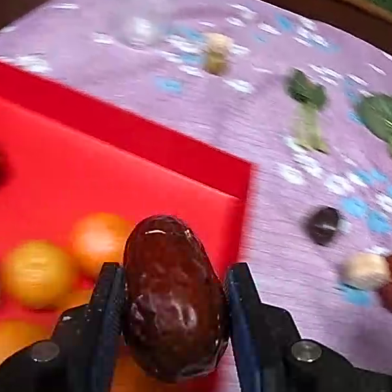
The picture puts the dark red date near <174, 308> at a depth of 4 inches.
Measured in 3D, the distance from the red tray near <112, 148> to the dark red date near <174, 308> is 7 inches.
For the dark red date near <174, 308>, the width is 1 inch.
